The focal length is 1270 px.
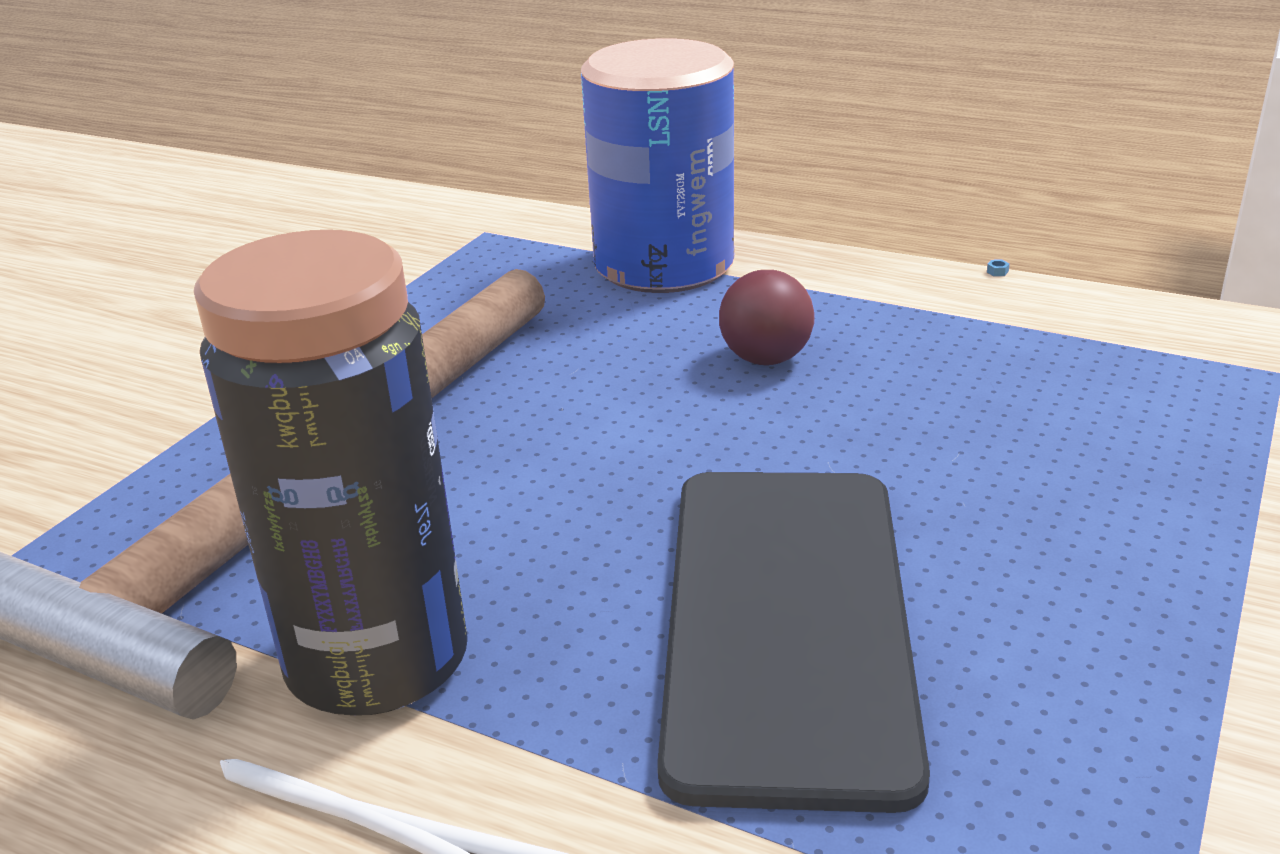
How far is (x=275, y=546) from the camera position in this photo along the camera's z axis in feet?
1.183

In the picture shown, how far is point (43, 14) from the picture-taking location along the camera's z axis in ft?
14.504

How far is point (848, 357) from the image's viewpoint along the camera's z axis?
580 mm

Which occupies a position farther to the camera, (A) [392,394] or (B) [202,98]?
(B) [202,98]

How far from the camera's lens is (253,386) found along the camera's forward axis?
1.083 ft

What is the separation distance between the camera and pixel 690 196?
24.21 inches

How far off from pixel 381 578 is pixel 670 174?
304 mm

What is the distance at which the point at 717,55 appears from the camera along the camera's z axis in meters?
0.612

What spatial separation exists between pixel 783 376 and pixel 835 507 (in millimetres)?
113

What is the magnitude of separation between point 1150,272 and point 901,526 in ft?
6.832

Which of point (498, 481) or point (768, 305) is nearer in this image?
point (498, 481)

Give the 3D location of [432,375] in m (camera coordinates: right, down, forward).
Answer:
(-0.089, -0.022, 0.547)

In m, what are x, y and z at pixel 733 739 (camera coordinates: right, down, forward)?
(0.027, 0.092, 0.373)

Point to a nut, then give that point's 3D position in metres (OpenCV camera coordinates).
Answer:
(998, 268), at (0.181, -0.080, 0.642)

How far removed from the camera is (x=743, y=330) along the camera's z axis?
0.554 m

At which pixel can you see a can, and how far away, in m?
(660, 163), 0.603 m

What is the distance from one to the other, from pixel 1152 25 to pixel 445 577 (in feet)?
12.728

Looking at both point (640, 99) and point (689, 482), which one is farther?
point (640, 99)

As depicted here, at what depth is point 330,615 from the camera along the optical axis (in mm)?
370
